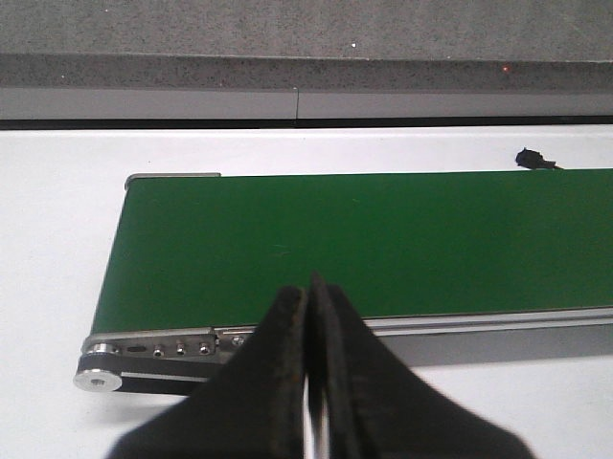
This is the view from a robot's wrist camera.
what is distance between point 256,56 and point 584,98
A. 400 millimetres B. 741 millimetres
A
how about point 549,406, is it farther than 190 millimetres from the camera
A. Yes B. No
A
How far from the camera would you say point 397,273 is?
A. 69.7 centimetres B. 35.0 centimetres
B
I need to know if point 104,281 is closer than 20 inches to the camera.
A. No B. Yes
B
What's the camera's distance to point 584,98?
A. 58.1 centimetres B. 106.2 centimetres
A
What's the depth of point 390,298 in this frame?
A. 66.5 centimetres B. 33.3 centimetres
B
